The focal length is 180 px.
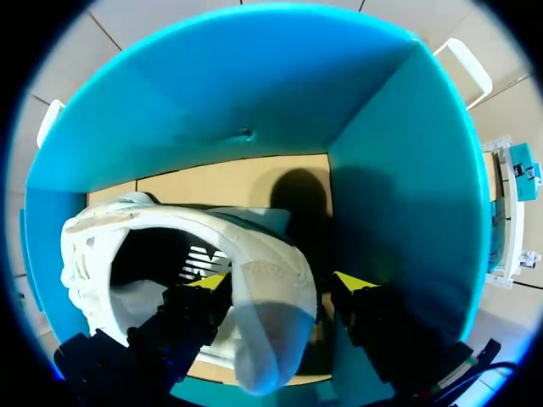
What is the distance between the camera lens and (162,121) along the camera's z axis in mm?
72

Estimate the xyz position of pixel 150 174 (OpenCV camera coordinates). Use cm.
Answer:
(-14.0, -3.6, 14.7)

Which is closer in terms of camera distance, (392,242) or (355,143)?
(392,242)

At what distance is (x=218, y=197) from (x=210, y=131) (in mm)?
72

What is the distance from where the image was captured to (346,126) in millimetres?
106

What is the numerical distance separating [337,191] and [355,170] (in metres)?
0.040

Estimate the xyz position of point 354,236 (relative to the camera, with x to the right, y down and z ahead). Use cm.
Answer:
(5.0, 2.0, 11.8)

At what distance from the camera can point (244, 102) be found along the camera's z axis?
0.241 feet

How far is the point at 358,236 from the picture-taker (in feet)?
0.366

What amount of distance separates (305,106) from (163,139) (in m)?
0.091

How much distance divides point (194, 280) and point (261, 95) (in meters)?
0.127

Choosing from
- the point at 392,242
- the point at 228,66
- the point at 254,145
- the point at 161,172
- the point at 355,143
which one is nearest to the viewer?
the point at 228,66

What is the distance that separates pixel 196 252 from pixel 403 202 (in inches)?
4.90

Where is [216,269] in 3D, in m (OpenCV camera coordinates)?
(-0.045, 0.041, 0.111)

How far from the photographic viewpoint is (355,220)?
0.375 ft

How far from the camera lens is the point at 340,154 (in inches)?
5.07

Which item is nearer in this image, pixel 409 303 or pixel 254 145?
pixel 409 303

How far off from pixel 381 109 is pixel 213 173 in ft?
0.475

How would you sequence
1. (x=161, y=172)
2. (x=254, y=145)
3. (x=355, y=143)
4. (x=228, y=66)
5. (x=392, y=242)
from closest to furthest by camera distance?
(x=228, y=66) → (x=392, y=242) → (x=355, y=143) → (x=254, y=145) → (x=161, y=172)

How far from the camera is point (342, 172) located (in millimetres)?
131

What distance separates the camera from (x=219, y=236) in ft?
0.223

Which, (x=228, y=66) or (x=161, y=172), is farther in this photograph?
(x=161, y=172)

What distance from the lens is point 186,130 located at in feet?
0.288
